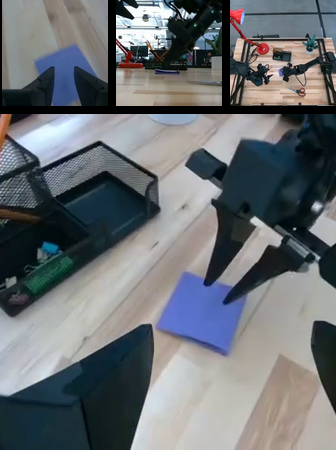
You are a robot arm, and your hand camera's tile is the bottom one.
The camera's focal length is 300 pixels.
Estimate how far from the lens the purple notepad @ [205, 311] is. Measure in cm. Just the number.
31.2
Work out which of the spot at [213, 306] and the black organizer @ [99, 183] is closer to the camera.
spot at [213, 306]
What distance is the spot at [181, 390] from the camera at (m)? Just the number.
0.274
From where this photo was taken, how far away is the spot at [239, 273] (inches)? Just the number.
13.6
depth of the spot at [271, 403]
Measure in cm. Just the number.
26.6
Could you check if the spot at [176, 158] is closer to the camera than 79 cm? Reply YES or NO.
YES
